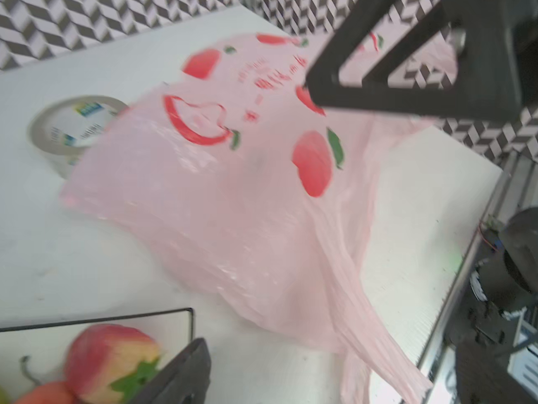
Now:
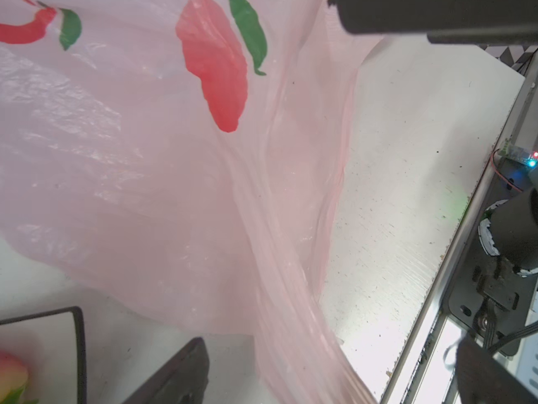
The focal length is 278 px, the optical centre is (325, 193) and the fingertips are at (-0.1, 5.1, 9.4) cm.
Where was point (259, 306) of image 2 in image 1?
[329, 302]
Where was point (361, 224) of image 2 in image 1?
[381, 270]
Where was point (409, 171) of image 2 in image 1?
[416, 234]
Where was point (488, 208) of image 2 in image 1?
[477, 264]
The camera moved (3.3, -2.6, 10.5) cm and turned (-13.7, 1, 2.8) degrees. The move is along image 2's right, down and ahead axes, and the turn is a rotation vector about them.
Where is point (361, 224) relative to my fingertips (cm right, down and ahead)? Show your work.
Match in image 1: (381, 270)
Lens distortion: small, but non-square pixels can throw off triangulation
Depth ≈ 27.0 cm
Right of the camera ≈ 3.5 cm
Down from the camera ≈ 2.7 cm
Offset = (right, down, depth) - fingertips = (3.5, 2.7, 27.0) - (-0.1, 5.1, 9.4) = (3.6, -2.4, 17.6) cm
Between the fingers? no
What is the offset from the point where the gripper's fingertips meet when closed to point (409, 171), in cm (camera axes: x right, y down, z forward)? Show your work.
Match in image 1: (416, 234)
Lens distortion: small
Without the rotation = (416, 234) rotated by (13.7, -1, -2.8) degrees = (410, 163)
Disparity in y = 163 - 171 = -8 px, too small to triangulate
Depth ≈ 30.3 cm
Right of the camera = (x - centre x) × depth / focal length = (409 - 325) × 30.3 / 278 = 9.2 cm
Down from the camera = (y - centre y) × depth / focal length = (171 - 193) × 30.3 / 278 = -2.4 cm
Offset = (right, down, depth) - fingertips = (9.2, -2.4, 30.3) - (-0.1, 5.1, 9.4) = (9.3, -7.5, 20.9) cm
Between the fingers? no
